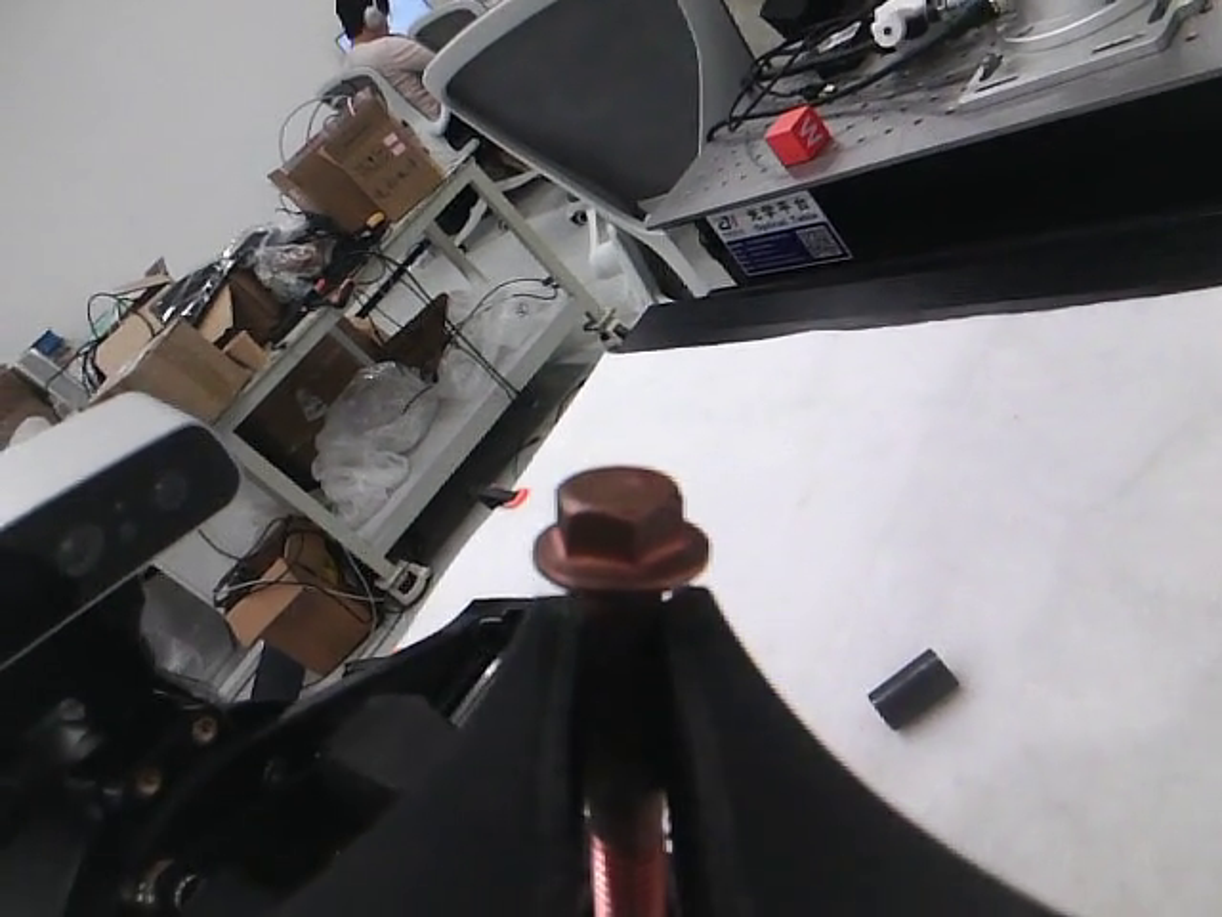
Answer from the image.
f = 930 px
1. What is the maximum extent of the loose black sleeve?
A ruler laid along the loose black sleeve would read about 3.5 cm.
